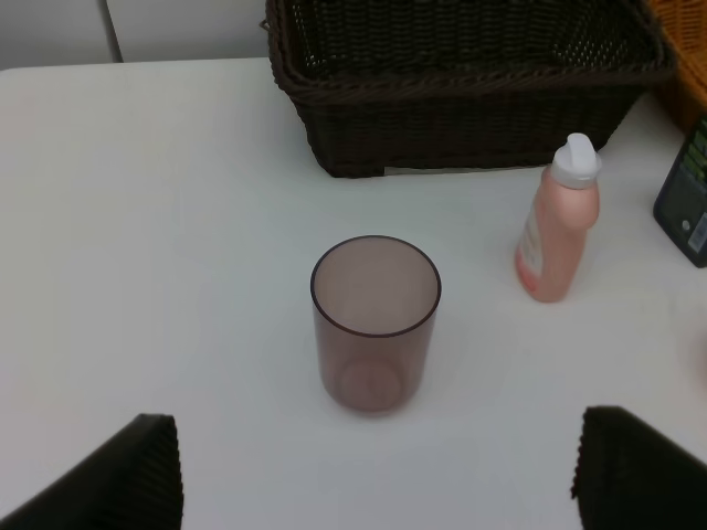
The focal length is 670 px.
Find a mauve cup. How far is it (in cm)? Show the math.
Position in the image: (377, 286)
Edge pixels: (375, 236), (375, 412)
Apparent size = 412 - 236 = 176 px
Actual size ~ 10.5 cm
Distance from the camera = focal length * actual size / apparent size = 670 * 10.5 / 176 = 40.0 cm
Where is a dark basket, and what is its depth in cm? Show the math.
Position in the image: (396, 83)
Edge pixels: (282, 88), (645, 88)
Apparent size = 645 - 282 = 363 px
Actual size ~ 26.2 cm
Distance from the camera = focal length * actual size / apparent size = 670 * 26.2 / 363 = 48.4 cm
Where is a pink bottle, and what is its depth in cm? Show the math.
Position in the image: (566, 207)
Edge pixels: (533, 208), (590, 228)
Apparent size = sqrt((590 - 533)**2 + (228 - 208)**2) = 60 px
Actual size ~ 3.9 cm
Distance from the camera = focal length * actual size / apparent size = 670 * 3.9 / 60 = 43.5 cm
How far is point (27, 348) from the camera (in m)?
0.439
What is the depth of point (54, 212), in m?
0.519
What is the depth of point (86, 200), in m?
0.528
